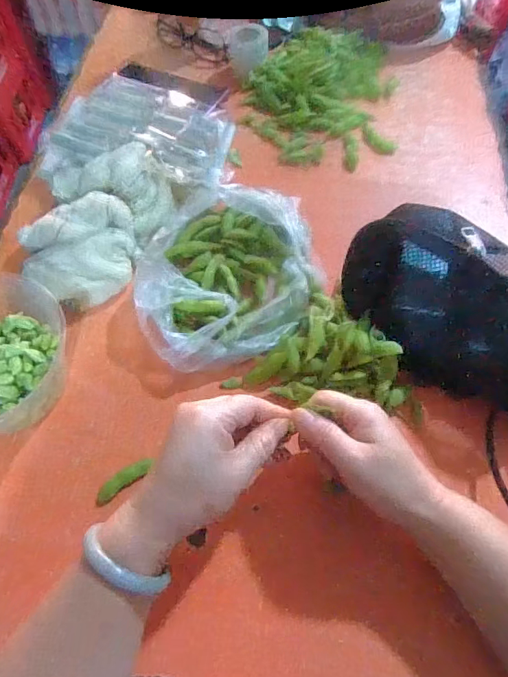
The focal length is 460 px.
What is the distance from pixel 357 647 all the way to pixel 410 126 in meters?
0.590

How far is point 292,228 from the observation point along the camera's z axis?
0.439m

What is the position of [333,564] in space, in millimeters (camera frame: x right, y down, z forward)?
(63, 179, 364)

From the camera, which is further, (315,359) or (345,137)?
(345,137)

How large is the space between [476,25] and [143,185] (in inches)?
22.88

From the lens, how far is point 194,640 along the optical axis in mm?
337

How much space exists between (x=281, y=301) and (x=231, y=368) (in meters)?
0.082

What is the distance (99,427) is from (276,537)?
0.598ft

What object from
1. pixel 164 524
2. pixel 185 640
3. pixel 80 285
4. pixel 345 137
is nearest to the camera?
pixel 164 524

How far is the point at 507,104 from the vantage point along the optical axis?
182.1 centimetres

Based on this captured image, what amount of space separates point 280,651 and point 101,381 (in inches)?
10.60

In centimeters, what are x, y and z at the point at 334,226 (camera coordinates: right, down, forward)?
(9.2, -12.7, 52.2)

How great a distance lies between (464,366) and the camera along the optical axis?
405mm

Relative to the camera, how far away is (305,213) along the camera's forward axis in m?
0.531

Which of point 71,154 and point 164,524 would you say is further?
point 71,154

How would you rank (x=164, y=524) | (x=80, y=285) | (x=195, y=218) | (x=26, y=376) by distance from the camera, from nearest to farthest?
(x=164, y=524) < (x=26, y=376) < (x=80, y=285) < (x=195, y=218)

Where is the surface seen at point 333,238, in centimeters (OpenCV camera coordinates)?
(8.8, -11.1, 51.0)

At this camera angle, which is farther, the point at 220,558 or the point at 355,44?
the point at 355,44

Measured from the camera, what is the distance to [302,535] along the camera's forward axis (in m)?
0.372

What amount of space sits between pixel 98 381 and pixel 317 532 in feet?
0.787

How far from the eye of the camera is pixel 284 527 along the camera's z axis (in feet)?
1.229

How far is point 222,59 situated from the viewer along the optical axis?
676mm

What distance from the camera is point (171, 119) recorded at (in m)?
0.523
